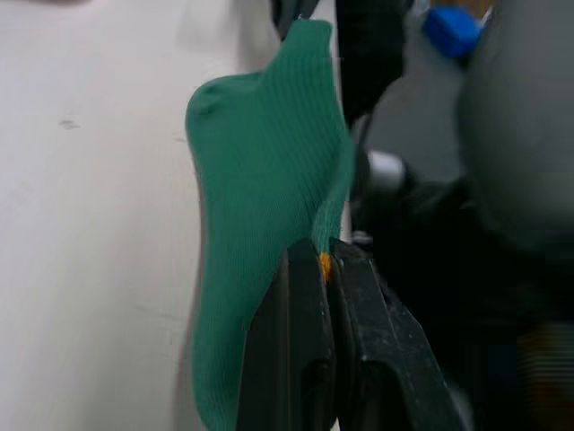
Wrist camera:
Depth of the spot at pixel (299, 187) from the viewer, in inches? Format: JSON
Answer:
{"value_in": 5.1}
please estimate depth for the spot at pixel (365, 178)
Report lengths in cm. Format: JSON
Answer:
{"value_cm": 39.7}
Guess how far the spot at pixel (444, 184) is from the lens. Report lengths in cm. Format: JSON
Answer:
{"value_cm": 36.2}
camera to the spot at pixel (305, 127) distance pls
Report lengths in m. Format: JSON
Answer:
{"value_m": 0.138}
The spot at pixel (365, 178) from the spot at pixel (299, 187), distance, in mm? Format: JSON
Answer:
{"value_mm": 282}
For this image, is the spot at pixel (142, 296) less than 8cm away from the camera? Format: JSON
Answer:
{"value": false}
